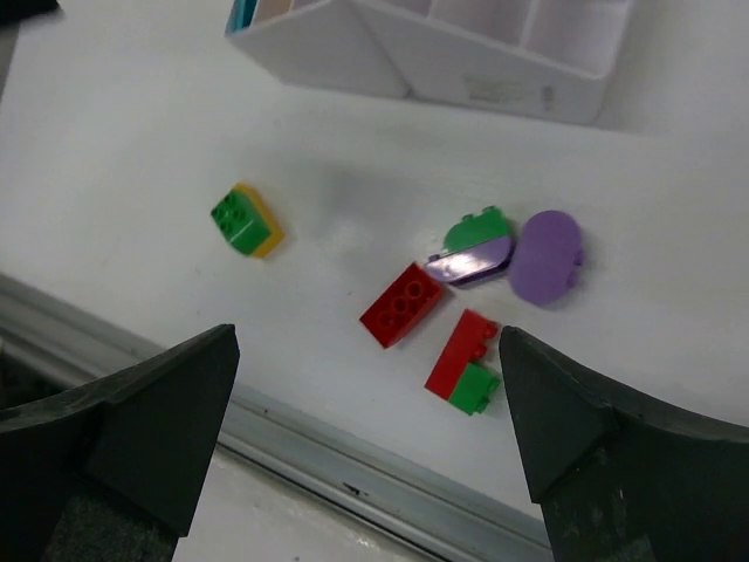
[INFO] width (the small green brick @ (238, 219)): 34 mm
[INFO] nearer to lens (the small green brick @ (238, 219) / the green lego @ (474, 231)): the green lego
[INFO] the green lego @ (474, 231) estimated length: 43 mm
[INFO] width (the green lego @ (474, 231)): 22 mm
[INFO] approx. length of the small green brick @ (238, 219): 50 mm
